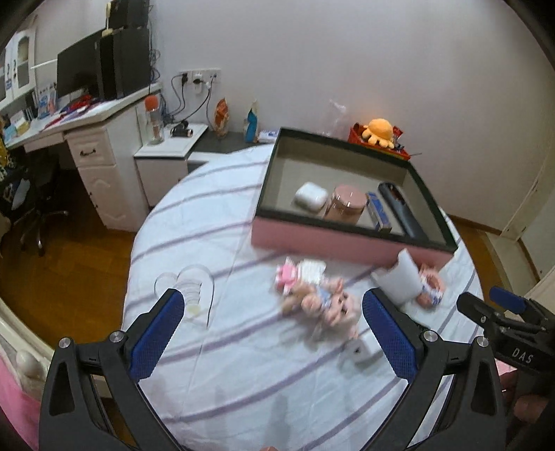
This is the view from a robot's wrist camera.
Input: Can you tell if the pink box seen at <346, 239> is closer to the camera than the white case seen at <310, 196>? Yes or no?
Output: yes
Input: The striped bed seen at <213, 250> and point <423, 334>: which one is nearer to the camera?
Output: point <423, 334>
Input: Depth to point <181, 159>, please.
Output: about 0.904 meters
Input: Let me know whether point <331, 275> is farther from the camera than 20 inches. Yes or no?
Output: no
